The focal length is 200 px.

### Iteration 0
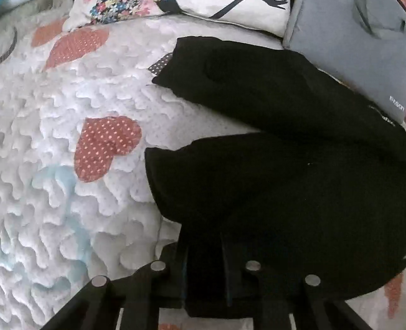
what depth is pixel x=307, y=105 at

16.9 cm

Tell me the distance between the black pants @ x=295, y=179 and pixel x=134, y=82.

17.2 cm

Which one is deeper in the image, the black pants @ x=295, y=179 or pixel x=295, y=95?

pixel x=295, y=95

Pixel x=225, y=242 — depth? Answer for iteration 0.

9.4 cm

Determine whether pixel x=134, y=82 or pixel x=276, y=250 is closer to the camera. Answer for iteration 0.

pixel x=276, y=250


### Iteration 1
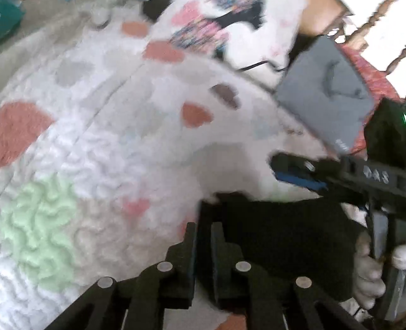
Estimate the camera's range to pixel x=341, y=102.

48.4 cm

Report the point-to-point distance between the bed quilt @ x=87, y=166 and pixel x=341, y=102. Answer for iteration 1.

66.8 cm

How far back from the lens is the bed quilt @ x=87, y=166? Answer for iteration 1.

16.5 cm

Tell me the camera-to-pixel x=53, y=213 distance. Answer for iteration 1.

12.4 cm

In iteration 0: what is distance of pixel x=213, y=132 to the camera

16.2 cm

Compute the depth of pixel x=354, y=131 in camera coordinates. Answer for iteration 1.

53.1 cm

